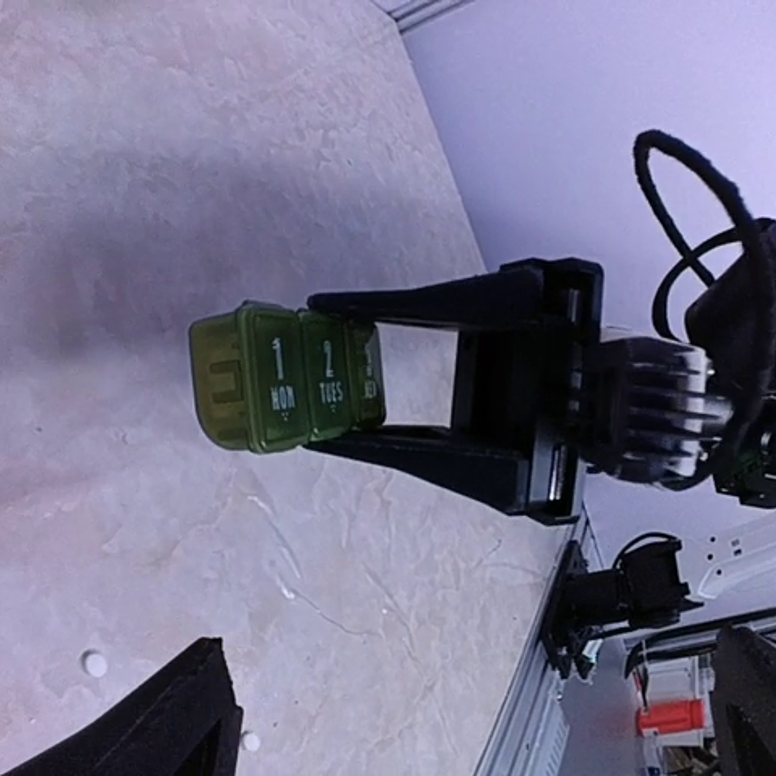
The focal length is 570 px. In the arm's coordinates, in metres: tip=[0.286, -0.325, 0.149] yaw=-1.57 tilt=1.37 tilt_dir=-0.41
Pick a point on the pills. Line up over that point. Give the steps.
Pills: at (92, 663)
Going straight down, the gripper lands at: (90, 669)
Gap right in the picture ≈ 0.001 m
Gap up in the picture ≈ 0.002 m
Picture right, in the arm's axes = (cos(yaw), sin(yaw)) = (cos(-1.57), sin(-1.57)) = (0.001, -1.000)
Picture up, in the arm's axes = (-sin(yaw), cos(yaw)) = (1.000, 0.001)
Move = gap right × picture right + gap up × picture up = 0.001 × (0.001, -1.000) + 0.002 × (1.000, 0.001) = (0.002, -0.001) m
Target = tip + move = (0.286, -0.325) + (0.002, -0.001) = (0.288, -0.326) m
Length of the move = √(0.002² + (-0.001)²) = 0.002 m
Lined up to begin with (within 0.02 m)? 0.002 < 0.02, so yes
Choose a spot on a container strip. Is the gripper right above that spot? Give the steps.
Container strip: at (275, 380)
Going straight down, the gripper lands at: (90, 669)
Gap right in the picture ≈ -0.013 m (measured in the arm's xy plane; from this camera angle, the point appears right of the landing spot)
Gap up in the picture ≈ 0.078 m
Picture right, in the arm's axes = (cos(yaw), sin(yaw)) = (cos(-1.57), sin(-1.57)) = (0.001, -1.000)
Picture up, in the arm's axes = (-sin(yaw), cos(yaw)) = (1.000, 0.001)
Move = gap right × picture right + gap up × picture up = -0.013 × (0.001, -1.000) + 0.078 × (1.000, 0.001) = (0.078, 0.013) m
Target = tip + move = (0.286, -0.325) + (0.078, 0.013) = (0.364, -0.312) m
Length of the move = √(0.078² + 0.013²) = 0.079 m
Lined up (within 0.02 m)? 0.079 ≥ 0.02, so no
